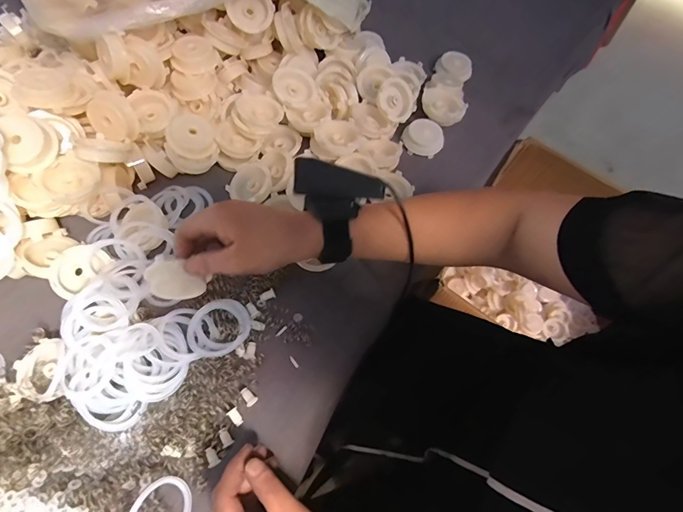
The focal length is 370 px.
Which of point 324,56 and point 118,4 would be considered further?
point 324,56

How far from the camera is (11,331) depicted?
0.367 m

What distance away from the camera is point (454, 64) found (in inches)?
21.16

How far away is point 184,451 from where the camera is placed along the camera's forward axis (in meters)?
0.320

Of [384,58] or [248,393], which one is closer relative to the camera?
[248,393]

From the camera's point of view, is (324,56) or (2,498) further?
(324,56)

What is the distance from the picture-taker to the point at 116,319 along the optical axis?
1.138 ft

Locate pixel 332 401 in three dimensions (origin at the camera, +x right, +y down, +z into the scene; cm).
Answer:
(-0.9, 14.3, 35.9)

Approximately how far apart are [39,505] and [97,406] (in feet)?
0.265

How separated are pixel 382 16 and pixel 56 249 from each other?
0.608 meters

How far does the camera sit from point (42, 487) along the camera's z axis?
29.4cm

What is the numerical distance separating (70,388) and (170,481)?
116 millimetres

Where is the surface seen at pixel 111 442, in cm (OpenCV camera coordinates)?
(-19.7, 15.9, 31.2)

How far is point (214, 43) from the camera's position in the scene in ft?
1.405

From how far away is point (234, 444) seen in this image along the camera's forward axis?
33.0cm

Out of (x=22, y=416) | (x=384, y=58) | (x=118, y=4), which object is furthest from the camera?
(x=384, y=58)

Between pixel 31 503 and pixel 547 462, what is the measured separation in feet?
1.807

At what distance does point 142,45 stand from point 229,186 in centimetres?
16.7

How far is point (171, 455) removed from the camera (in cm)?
31.7

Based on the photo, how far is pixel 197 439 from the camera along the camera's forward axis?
1.063ft

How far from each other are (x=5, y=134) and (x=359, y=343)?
38.0 cm

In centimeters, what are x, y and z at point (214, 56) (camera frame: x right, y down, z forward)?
(-15.1, -23.7, 43.4)

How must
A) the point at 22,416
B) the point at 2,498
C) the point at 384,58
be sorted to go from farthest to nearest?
the point at 384,58
the point at 22,416
the point at 2,498
